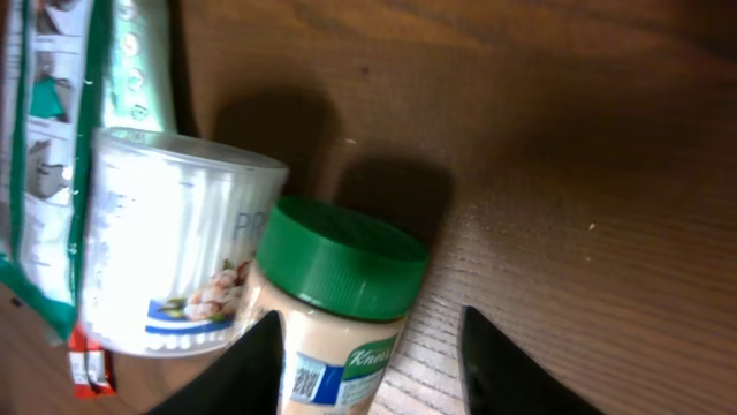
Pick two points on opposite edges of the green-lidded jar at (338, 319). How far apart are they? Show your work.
Physical size ≈ 5.9 cm
Opposite edges: (247, 288), (397, 339)
Size in pixels = √((397 - 247)² + (339 - 288)²) = 158 px
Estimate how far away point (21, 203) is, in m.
0.239
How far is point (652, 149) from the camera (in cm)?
14.4
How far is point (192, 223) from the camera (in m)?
0.141
